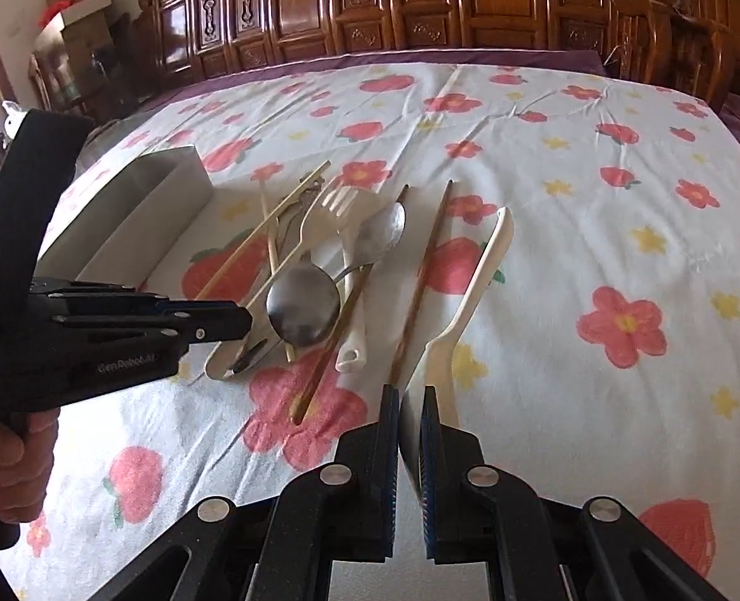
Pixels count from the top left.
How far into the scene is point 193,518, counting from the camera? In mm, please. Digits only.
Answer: 66
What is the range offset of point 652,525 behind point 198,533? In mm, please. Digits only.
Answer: 54
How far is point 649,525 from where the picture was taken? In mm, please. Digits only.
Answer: 117
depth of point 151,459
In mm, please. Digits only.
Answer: 190
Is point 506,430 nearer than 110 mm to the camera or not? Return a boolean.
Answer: False
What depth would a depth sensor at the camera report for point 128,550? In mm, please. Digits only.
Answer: 153
